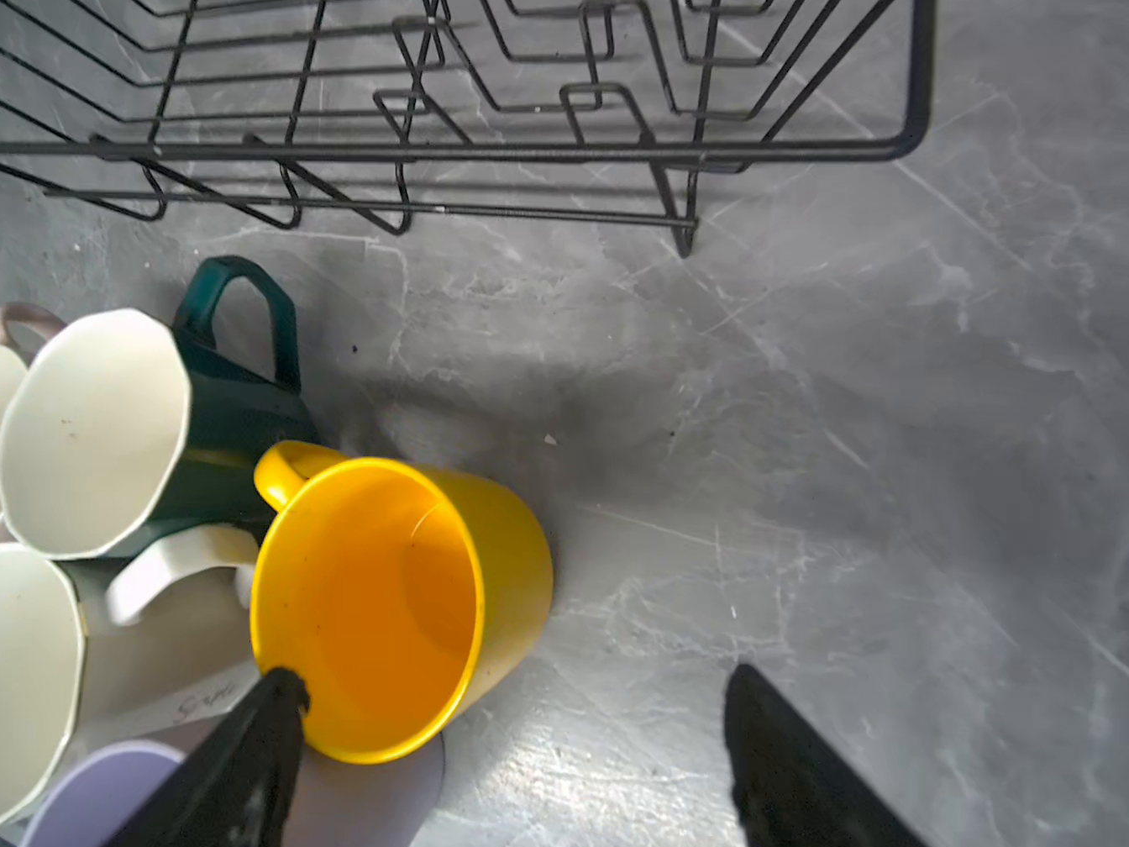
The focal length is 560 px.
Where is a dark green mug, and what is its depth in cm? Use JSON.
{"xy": [141, 425], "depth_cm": 24.5}
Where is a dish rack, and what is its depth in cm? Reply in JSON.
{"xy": [448, 58], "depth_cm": 32.7}
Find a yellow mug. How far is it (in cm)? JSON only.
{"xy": [404, 565], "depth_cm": 26.0}
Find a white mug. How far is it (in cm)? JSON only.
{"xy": [28, 685], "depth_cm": 21.7}
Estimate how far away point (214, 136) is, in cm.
37.2
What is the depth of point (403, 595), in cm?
25.6
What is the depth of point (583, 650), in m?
0.240
